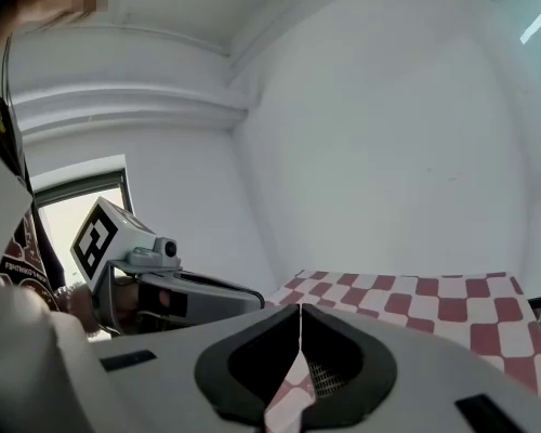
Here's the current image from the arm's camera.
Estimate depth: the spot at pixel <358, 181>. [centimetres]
94.2 centimetres
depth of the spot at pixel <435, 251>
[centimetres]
67.1 centimetres
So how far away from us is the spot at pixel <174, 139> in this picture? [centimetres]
130.5 centimetres
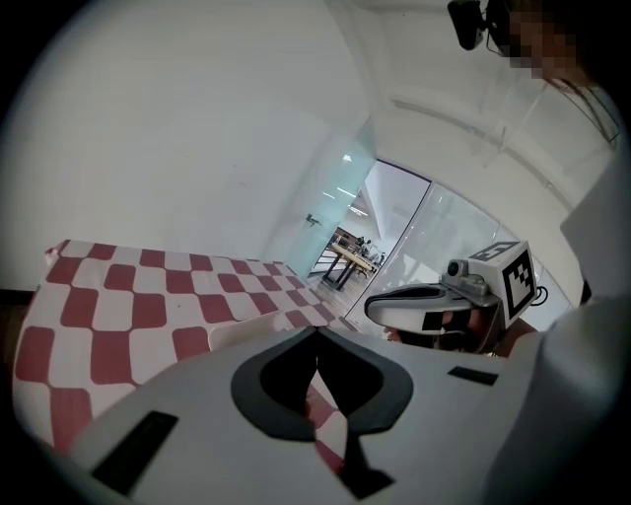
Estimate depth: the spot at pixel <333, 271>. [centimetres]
357.5 centimetres
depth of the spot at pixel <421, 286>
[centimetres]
16.4 centimetres
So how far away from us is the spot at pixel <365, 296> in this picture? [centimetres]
203.7 centimetres
